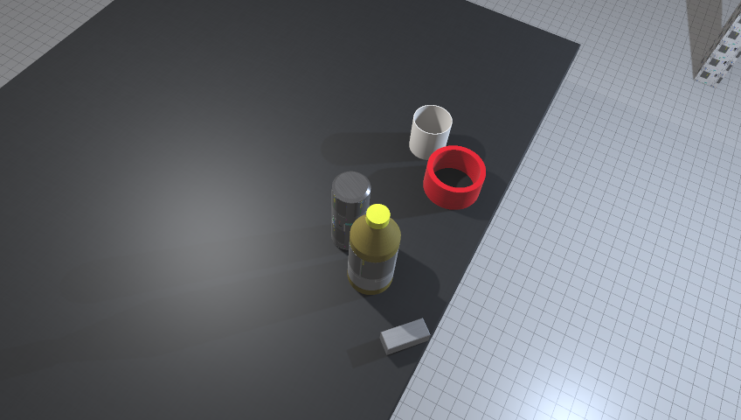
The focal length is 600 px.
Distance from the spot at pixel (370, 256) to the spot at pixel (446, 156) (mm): 280 mm
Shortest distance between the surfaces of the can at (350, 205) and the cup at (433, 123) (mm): 170 mm
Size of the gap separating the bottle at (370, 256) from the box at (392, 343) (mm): 63 mm
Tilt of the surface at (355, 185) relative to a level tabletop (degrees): 0 deg
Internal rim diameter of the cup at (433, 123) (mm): 61 mm
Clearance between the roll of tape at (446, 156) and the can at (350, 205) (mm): 123 mm
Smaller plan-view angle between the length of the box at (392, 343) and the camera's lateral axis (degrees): 21 deg
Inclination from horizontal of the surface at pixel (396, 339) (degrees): 0 deg
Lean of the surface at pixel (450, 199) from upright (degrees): 0 deg
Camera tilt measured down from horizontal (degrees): 56 deg
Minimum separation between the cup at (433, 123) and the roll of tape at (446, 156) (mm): 13 mm
